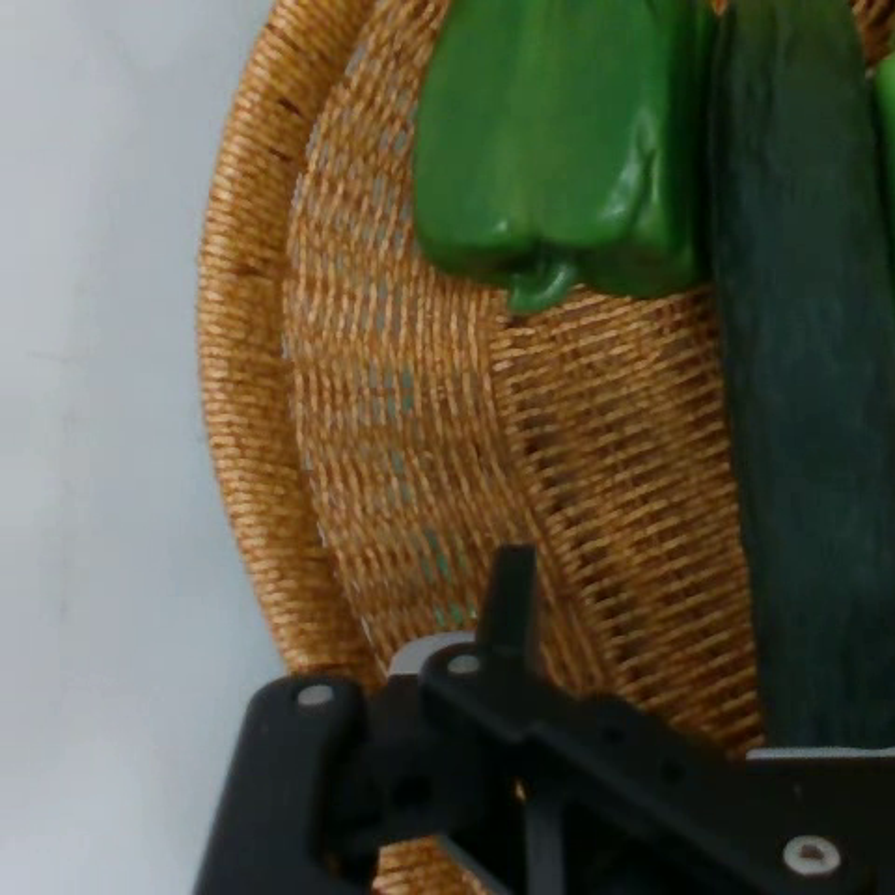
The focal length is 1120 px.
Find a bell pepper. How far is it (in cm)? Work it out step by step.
Location: (562, 107)
Endpoints: (414, 156), (702, 156)
Apparent size = 702 - 414 = 288 px
Physical size ≈ 6.3 cm
Depth = focal length · physical size / apparent size = 1120 · 6.3 / 288 = 24.5 cm
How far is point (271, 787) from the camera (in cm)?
11.1
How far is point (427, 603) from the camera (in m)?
0.279
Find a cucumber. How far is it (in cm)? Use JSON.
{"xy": [802, 265], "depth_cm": 23.1}
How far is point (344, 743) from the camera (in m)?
0.123
